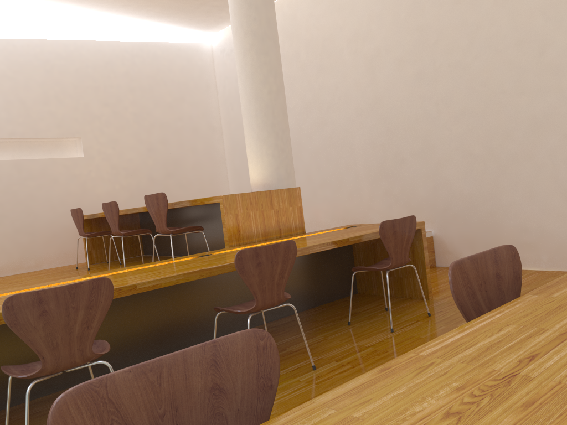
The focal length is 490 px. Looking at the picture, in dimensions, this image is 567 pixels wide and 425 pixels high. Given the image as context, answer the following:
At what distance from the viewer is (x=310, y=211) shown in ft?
21.5

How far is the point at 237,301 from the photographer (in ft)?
11.5

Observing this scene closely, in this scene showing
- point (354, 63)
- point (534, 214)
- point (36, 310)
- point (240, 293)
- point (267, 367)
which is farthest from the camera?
point (354, 63)

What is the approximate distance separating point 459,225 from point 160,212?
9.62ft

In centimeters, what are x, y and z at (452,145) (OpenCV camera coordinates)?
(167, -66, 488)

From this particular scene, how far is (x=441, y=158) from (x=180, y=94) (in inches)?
166

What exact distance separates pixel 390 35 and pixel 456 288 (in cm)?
458

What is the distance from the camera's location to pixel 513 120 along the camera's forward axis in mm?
4400

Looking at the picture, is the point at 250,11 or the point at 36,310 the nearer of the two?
the point at 36,310

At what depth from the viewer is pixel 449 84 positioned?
4.82m

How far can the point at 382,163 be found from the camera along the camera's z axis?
556cm

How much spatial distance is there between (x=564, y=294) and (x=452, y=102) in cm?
397

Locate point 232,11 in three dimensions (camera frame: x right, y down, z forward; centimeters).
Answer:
(-46, -184, 448)

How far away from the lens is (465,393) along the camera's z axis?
72 centimetres

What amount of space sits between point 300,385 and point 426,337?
92 centimetres

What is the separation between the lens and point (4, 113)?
5.92 metres

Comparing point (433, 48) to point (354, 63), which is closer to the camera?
point (433, 48)

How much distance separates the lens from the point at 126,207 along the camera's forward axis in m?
6.83

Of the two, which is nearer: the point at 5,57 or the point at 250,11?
the point at 250,11

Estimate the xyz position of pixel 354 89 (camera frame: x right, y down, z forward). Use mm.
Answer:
(832, -1434, 5742)

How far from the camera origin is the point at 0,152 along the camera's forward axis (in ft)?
19.9

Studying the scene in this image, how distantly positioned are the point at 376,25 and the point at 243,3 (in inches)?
67.7

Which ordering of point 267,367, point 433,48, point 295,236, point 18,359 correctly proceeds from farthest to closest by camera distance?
1. point 433,48
2. point 295,236
3. point 18,359
4. point 267,367
